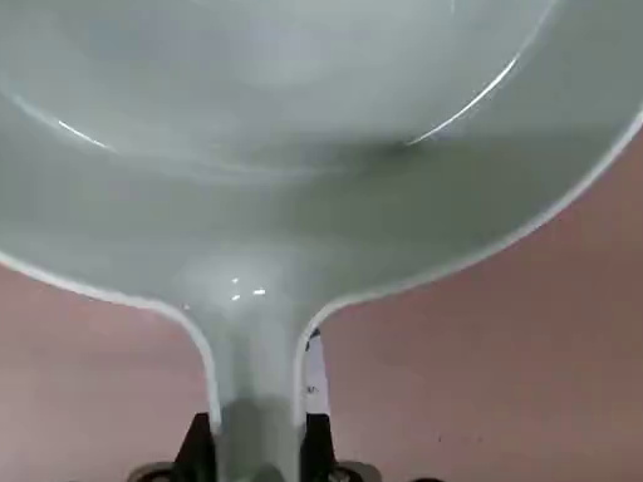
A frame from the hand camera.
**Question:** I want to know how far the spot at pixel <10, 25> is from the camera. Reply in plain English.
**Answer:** Roughly 0.155 metres from the viewpoint.

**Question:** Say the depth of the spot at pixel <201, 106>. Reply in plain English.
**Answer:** Close to 0.175 metres.

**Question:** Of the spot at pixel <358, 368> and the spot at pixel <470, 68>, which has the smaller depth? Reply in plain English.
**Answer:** Closer: the spot at pixel <470, 68>

